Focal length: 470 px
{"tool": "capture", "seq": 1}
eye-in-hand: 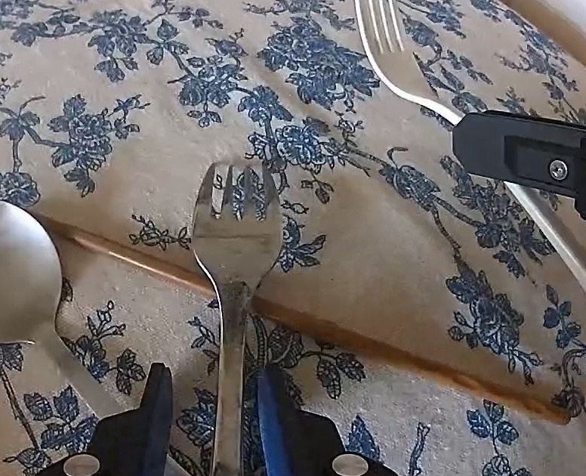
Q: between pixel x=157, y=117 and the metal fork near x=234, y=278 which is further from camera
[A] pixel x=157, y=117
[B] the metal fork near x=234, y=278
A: A
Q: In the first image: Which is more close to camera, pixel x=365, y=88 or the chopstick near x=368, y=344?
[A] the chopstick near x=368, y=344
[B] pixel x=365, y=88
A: A
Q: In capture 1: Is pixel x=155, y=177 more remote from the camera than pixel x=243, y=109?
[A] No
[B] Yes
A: A
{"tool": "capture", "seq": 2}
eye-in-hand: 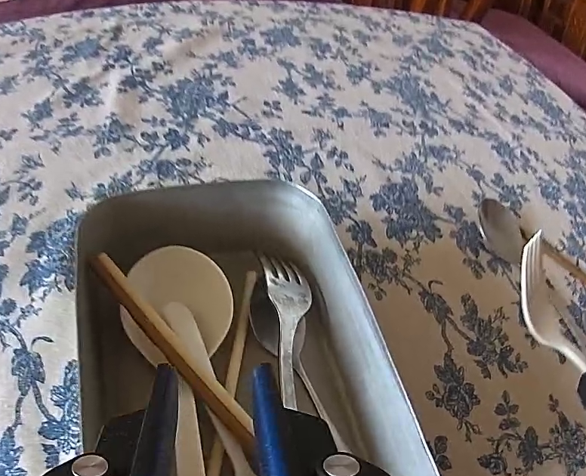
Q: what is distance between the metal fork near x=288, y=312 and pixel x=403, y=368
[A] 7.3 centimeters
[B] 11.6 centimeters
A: A
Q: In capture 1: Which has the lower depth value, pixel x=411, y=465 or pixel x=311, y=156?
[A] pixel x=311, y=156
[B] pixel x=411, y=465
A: B
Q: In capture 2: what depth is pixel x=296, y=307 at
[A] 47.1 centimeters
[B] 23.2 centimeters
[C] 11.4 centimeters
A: B
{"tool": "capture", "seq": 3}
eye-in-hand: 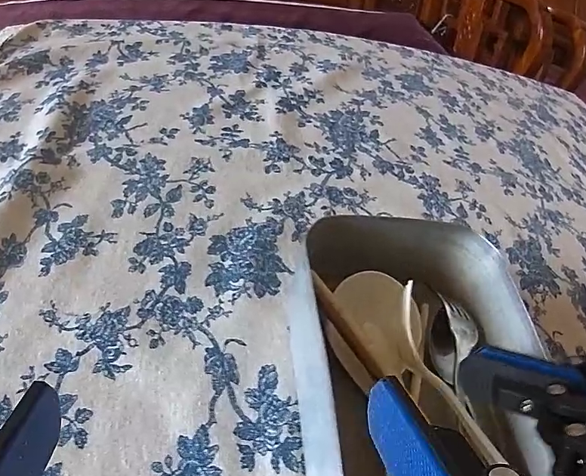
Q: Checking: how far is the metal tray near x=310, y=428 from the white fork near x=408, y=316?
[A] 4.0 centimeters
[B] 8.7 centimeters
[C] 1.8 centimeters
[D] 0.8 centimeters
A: B
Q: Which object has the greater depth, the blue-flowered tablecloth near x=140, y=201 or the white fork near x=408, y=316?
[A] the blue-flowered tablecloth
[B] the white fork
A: A
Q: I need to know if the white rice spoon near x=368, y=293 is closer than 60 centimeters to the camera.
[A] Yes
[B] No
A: A
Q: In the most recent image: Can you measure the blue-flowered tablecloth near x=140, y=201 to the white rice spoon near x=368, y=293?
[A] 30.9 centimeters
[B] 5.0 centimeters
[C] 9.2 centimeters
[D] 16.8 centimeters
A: D
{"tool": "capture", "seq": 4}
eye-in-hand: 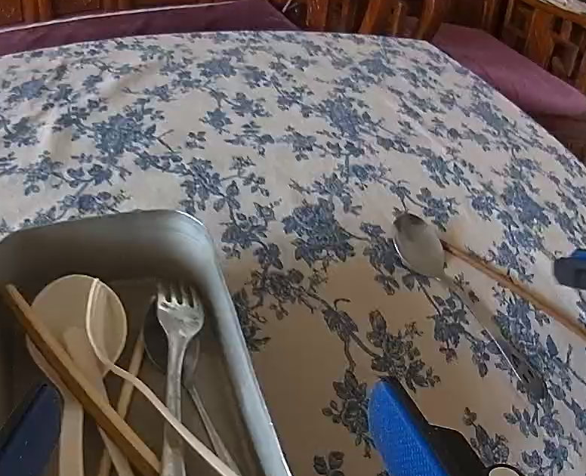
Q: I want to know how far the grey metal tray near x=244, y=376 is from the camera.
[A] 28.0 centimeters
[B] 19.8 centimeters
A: B
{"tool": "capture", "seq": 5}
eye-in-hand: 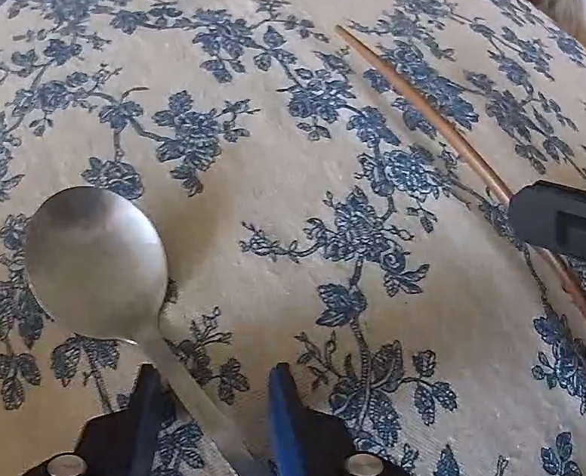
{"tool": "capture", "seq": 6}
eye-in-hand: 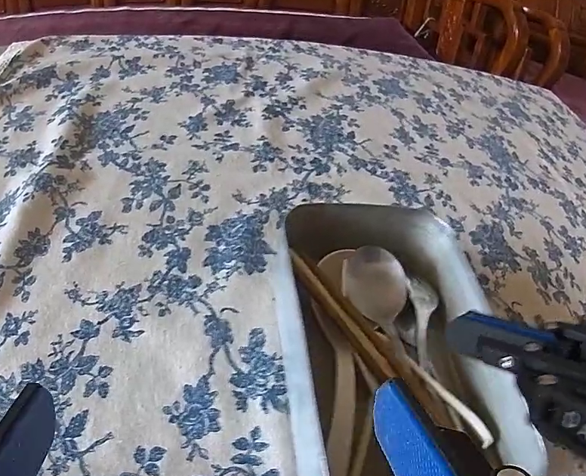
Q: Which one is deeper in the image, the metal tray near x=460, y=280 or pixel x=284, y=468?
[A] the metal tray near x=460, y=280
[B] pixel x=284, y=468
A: A
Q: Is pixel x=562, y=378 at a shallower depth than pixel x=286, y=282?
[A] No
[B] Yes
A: B
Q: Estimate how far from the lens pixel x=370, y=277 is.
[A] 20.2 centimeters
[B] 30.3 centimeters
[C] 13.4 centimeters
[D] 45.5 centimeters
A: B
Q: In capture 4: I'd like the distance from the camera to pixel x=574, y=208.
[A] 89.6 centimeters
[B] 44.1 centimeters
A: B
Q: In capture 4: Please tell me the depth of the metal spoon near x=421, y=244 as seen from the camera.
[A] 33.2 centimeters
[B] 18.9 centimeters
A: A
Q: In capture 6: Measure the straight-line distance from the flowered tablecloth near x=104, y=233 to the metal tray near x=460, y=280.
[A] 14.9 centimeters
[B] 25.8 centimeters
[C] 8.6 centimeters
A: B
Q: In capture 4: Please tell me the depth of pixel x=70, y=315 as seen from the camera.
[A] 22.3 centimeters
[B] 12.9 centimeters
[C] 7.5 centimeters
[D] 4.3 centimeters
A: A
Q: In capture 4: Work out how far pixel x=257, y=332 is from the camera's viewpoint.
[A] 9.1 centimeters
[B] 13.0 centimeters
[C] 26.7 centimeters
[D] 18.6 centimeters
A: C
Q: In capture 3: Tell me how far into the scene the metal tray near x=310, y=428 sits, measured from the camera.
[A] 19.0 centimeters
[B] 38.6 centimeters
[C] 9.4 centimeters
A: A
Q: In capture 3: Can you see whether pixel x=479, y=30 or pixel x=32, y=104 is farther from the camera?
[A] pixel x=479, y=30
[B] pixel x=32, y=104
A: A
